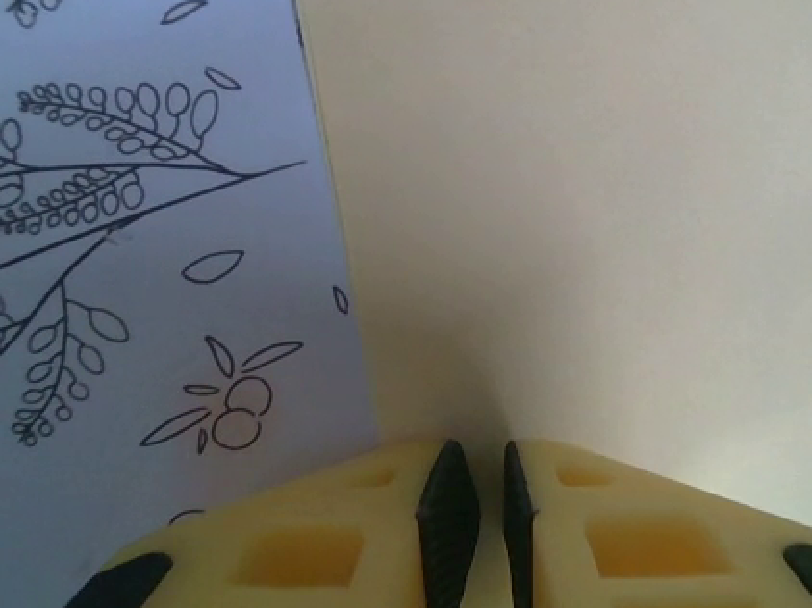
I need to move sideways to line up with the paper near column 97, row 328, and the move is 4.1 cm left.
